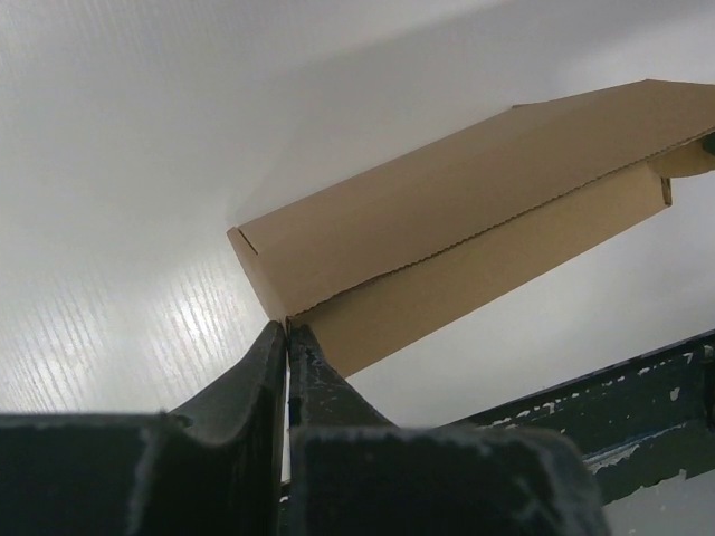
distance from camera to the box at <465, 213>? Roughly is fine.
168 mm.

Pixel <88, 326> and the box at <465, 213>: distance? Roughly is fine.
204 mm.

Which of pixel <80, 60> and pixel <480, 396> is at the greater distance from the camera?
Pixel <480, 396>.

